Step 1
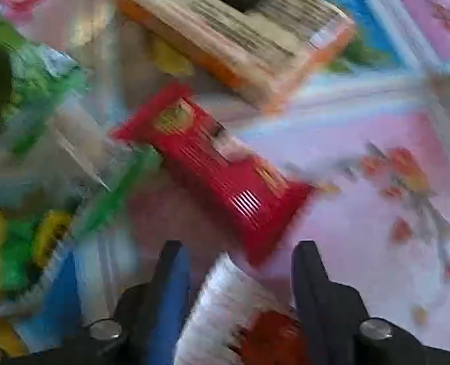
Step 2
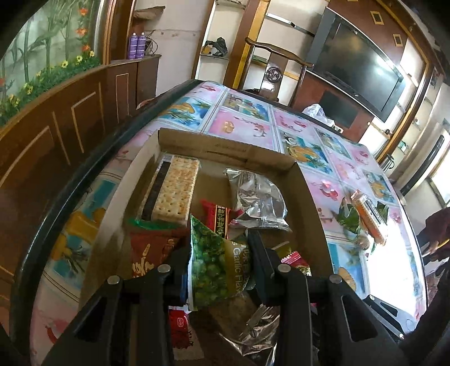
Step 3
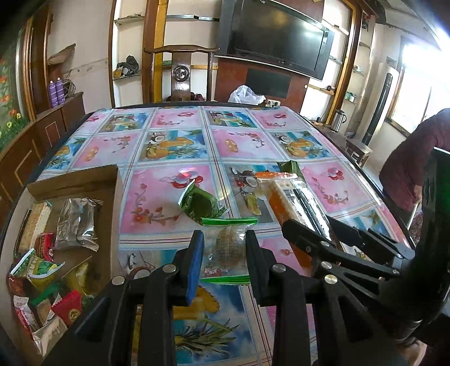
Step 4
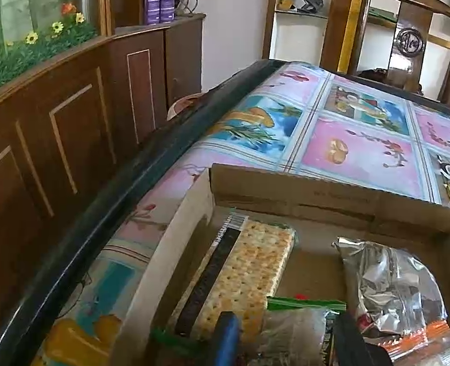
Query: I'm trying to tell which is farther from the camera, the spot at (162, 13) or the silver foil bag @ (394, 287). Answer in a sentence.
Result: The spot at (162, 13) is deeper.
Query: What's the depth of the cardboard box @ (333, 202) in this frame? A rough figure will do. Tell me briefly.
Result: About 0.21 meters from the camera.
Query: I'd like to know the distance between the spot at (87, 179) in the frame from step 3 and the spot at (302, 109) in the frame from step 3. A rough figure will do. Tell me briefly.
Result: About 2.22 meters apart.
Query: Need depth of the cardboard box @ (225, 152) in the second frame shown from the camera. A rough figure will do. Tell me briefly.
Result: 0.23 meters, roughly.
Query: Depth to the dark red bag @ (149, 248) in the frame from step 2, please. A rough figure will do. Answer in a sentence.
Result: I'd say 0.12 meters.
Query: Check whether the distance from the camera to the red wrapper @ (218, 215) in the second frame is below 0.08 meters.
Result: Nope
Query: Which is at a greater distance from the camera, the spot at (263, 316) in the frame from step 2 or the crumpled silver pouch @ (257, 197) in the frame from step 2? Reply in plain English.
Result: Probably the crumpled silver pouch @ (257, 197) in the frame from step 2.
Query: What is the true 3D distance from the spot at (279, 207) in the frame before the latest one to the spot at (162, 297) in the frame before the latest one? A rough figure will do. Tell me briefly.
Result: About 0.13 meters apart.
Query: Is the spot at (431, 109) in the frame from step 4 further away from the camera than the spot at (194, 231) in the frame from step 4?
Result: Yep
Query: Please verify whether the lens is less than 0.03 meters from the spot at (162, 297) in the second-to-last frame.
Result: Nope
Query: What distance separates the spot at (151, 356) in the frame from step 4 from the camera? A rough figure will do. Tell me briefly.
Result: Looks like 0.14 meters.
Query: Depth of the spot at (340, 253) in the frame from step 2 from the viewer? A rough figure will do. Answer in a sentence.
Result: Its depth is about 0.19 meters.
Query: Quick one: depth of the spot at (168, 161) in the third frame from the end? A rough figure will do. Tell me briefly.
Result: Somewhere near 0.19 meters.
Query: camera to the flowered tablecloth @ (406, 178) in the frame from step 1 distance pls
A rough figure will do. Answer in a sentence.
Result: I'd say 0.15 meters.
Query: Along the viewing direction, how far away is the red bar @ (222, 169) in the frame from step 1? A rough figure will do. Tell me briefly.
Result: Estimated at 0.13 meters.
